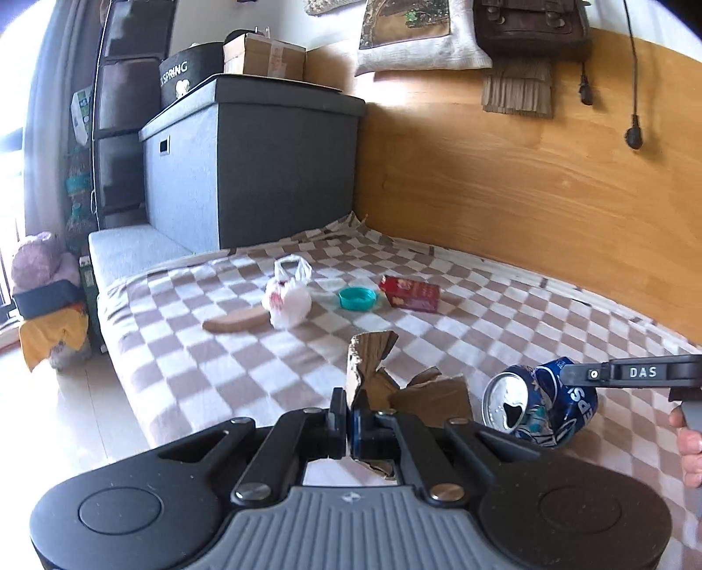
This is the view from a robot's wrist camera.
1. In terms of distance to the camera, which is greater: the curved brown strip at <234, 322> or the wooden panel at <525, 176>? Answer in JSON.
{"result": "wooden panel"}
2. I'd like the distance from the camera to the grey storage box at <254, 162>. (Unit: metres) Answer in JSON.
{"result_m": 0.533}
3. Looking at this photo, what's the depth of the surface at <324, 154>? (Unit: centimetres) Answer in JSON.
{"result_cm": 63.6}
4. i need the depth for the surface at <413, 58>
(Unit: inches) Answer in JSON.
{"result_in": 17.9}
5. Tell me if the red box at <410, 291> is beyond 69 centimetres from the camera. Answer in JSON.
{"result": false}
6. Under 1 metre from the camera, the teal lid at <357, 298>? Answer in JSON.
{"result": true}
